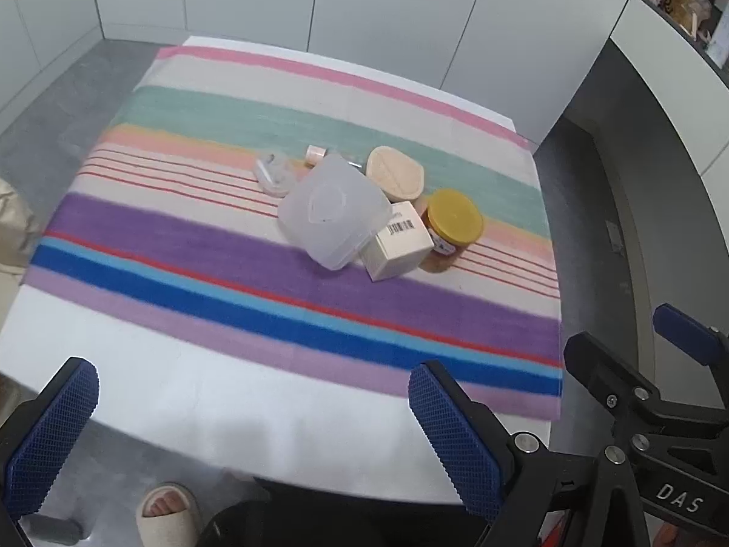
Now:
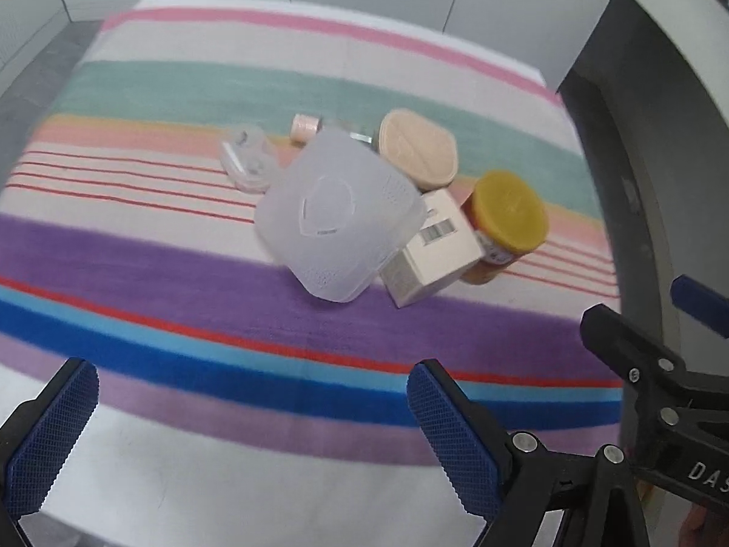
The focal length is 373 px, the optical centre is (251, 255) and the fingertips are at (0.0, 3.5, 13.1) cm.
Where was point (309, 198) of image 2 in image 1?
[315, 198]
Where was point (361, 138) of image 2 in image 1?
[354, 164]
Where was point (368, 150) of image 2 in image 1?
[358, 172]
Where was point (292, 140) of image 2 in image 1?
[306, 163]
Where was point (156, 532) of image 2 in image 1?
[188, 431]
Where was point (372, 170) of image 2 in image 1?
[359, 184]
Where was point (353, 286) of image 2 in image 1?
[340, 257]
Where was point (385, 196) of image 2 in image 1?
[365, 200]
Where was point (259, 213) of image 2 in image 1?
[280, 211]
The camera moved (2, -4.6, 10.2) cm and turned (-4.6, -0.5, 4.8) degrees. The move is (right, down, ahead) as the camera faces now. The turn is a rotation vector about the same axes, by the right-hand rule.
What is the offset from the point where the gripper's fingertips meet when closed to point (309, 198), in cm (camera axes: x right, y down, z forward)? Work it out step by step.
Same point in image 1: (315, 198)
Lens distortion: small
With the camera's turn undone = (315, 198) rotated by (4.6, 0.5, -4.8) degrees = (313, 161)
Disparity in y = 161 - 198 = -37 px
Pixels from centre = 161 - 255 = -94 px
Depth = (focal length × move down - pixels from centre × move ahead) / disparity = (373 × (-4.6) - (-94) × 10.2) / (-37) = (-1715.8 - (-958.8)) / (-37) = -757 / (-37) = 20.5 cm
Right of the camera = (x - centre x) × depth / focal length = (309 - 251) × 20.5 / 373 = 3.2 cm
Down from the camera = (y - centre y) × depth / focal length = (198 - 255) × 20.5 / 373 = -3.1 cm
From the fingertips = (right, down, depth) - fingertips = (3.2, -3.1, 20.5) - (0.0, 3.5, 13.1) = (3.2, -6.6, 7.4) cm
Between the fingers? no
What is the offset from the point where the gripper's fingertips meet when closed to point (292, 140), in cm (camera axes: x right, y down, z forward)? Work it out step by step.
Same point in image 1: (306, 163)
Lens distortion: small
With the camera's turn undone = (306, 163) rotated by (4.6, 0.5, -4.8) degrees = (301, 126)
Disparity in y = 126 - 140 = -14 px
Pixels from centre = 126 - 255 = -129 px
Depth = (focal length × move down - pixels from centre × move ahead) / disparity = (373 × (-4.6) - (-129) × 10.2) / (-14) = (-1715.8 - (-1315.8)) / (-14) = -400 / (-14) = 28.6 cm
Right of the camera ≈ 3.2 cm
Down from the camera ≈ -9.2 cm
From the fingertips = (right, down, depth) - fingertips = (3.2, -9.2, 28.6) - (0.0, 3.5, 13.1) = (3.2, -12.7, 15.5) cm
Between the fingers? no
